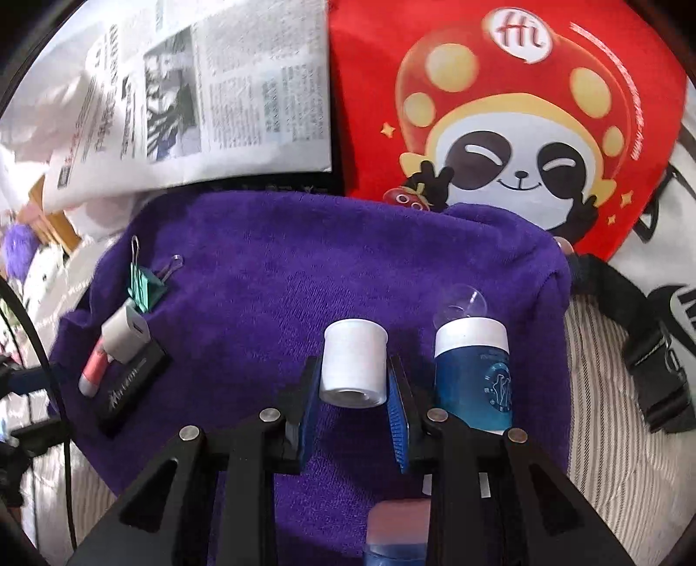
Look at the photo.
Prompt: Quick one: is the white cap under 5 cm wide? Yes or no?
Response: Yes

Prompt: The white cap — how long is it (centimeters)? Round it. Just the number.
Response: 4

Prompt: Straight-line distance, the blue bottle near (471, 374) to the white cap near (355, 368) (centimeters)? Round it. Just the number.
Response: 5

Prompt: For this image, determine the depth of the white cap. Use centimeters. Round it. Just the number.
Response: 10

